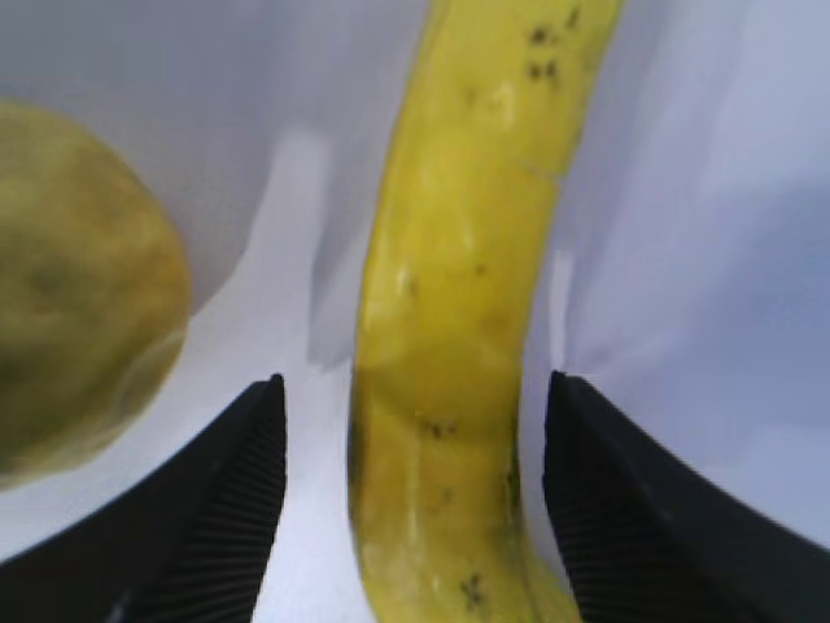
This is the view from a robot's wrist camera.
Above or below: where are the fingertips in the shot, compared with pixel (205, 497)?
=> above
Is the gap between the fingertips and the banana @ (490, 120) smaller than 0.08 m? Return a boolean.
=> true
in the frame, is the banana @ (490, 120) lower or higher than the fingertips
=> higher
